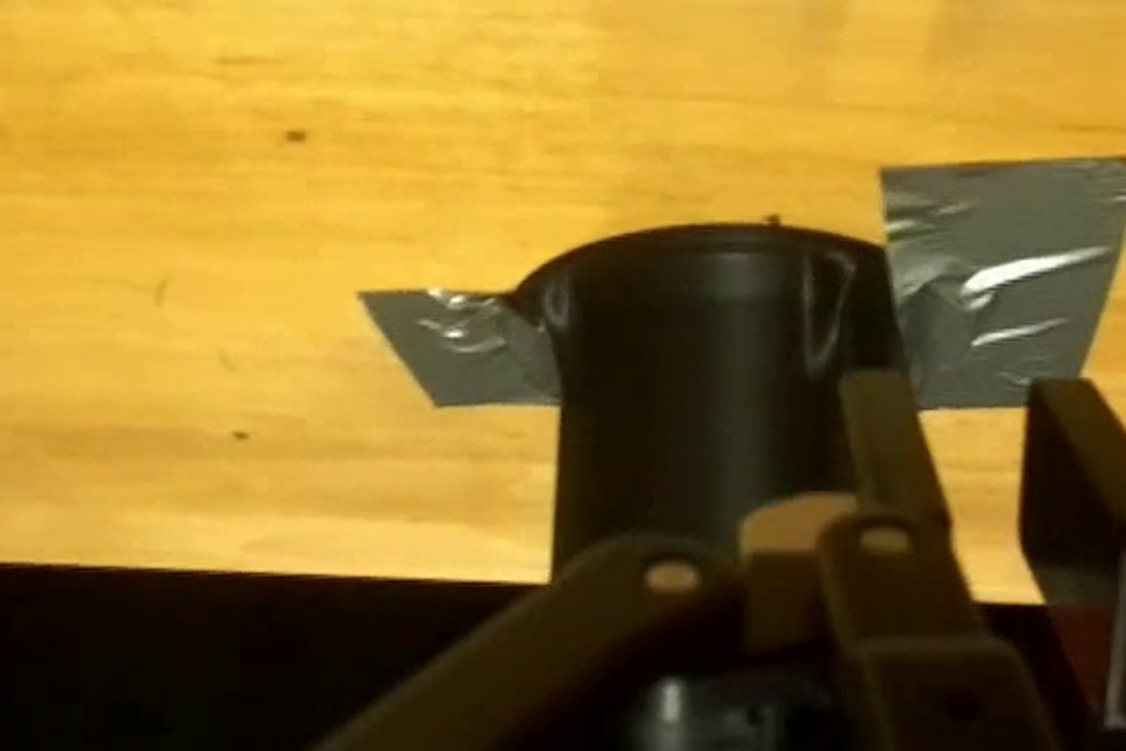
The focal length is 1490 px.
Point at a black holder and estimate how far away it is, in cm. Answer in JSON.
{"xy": [696, 386], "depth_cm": 30.1}
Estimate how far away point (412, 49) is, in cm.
25.1
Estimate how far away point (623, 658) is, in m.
0.11
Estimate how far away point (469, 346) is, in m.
0.36
